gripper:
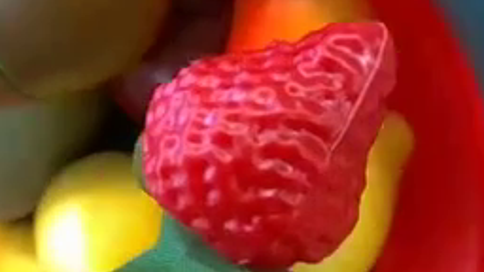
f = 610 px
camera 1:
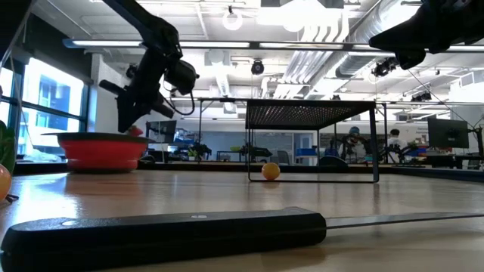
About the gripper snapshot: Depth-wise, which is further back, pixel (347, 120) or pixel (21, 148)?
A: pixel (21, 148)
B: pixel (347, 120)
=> A
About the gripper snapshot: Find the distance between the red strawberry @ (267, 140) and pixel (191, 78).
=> 0.016 m.
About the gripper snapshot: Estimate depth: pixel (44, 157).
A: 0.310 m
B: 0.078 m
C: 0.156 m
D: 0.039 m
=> C
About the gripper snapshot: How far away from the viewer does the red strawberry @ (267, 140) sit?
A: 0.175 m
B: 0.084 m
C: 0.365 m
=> B
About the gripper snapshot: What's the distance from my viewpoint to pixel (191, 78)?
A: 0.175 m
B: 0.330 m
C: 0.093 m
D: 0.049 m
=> C
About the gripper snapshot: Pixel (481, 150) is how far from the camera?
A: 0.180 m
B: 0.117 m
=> B
